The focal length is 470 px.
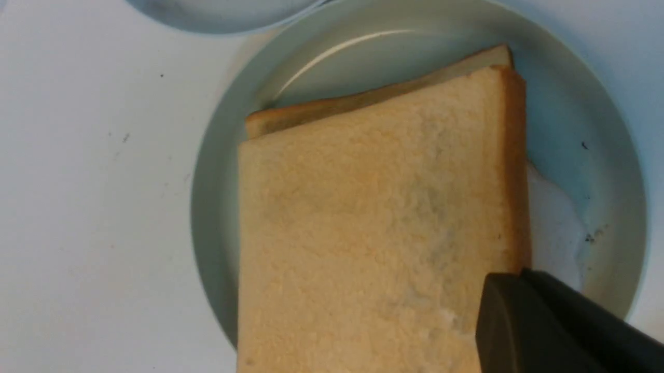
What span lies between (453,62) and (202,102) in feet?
0.425

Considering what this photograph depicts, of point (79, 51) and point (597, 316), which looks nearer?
point (597, 316)

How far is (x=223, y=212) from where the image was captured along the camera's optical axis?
0.231 m

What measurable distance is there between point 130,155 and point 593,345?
24.3 centimetres

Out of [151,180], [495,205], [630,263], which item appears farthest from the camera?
[151,180]

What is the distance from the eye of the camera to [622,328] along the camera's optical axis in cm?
9.3

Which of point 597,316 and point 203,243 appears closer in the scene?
point 597,316

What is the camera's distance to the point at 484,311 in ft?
0.373

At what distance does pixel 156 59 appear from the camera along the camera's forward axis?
25.5 centimetres

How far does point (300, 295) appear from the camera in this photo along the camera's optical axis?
17.6cm

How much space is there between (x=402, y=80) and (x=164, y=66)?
13.2 cm

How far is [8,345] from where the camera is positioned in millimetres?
301

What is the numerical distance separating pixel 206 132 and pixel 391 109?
3.90 inches

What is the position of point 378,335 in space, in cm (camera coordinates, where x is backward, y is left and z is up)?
(-15.6, -1.4, -4.8)

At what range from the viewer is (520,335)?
0.299 ft

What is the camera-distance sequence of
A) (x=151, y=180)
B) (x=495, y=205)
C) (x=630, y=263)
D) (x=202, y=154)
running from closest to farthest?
1. (x=495, y=205)
2. (x=630, y=263)
3. (x=202, y=154)
4. (x=151, y=180)

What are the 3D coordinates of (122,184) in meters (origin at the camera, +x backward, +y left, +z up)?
(-0.265, 0.120, 0.004)

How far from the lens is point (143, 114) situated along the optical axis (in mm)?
259

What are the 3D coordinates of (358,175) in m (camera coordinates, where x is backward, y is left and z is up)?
(-0.166, -0.008, 0.006)

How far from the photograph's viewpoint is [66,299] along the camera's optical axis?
28.2cm

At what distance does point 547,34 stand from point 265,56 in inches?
4.61
